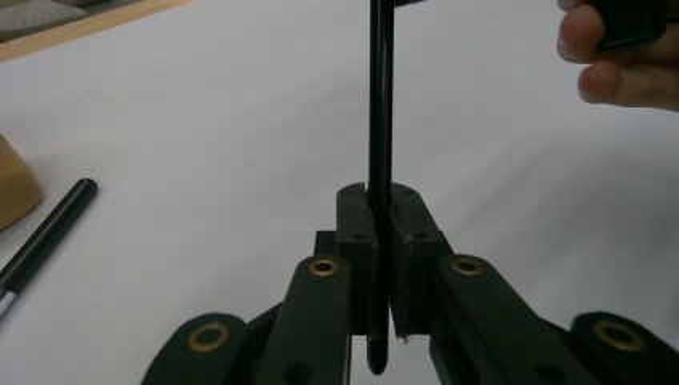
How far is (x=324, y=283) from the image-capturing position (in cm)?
6.7

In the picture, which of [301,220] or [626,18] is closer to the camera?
[626,18]

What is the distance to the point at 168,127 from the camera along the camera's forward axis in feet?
0.850

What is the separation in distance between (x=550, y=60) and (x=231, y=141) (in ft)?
0.922

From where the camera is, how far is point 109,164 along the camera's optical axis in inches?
9.30

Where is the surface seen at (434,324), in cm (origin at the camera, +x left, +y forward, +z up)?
(-2.1, 7.9, -3.0)

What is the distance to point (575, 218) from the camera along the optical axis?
0.668ft

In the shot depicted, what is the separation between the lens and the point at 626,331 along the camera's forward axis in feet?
0.186

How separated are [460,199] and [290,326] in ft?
0.584

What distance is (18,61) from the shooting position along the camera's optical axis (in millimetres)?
317

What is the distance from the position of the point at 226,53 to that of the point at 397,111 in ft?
0.563

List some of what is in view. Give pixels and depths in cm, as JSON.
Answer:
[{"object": "handle", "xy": [380, 145], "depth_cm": 9.1}]

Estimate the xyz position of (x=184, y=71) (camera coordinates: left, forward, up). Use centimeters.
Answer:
(13.7, 30.4, 10.6)

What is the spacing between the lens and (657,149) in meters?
0.236

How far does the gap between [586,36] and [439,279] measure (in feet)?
0.462

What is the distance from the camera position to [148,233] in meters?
0.202

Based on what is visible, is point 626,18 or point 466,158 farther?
point 466,158

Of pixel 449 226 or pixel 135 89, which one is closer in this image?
pixel 449 226
